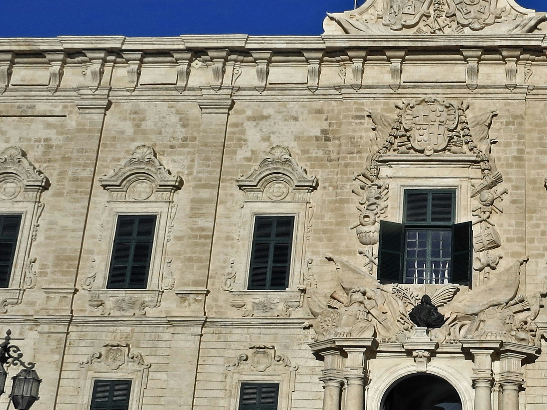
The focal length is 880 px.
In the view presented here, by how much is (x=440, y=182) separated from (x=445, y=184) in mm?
120

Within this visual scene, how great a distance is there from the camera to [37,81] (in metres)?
25.9

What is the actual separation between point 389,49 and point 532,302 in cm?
786

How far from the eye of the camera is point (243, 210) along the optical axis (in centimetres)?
2316

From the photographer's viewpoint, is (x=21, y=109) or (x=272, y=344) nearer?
(x=272, y=344)

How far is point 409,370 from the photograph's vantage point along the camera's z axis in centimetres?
2026

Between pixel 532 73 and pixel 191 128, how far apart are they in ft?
30.6

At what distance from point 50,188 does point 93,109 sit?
2463 millimetres

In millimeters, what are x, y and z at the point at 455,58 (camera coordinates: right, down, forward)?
(4908, -3954, 23455)

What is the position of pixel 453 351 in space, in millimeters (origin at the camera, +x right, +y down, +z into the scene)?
(4211, 3432, 20107)

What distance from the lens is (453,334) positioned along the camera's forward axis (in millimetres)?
20037

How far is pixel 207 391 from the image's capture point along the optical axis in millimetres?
21418

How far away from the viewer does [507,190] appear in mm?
21800

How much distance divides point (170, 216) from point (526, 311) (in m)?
9.48

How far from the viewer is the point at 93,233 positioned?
77.8 feet

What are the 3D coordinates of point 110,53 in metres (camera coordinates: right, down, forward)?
(-4.45, -4.20, 25.48)

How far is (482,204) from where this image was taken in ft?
71.3

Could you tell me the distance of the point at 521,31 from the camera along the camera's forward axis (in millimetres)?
23082

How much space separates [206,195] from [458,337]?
7702 mm
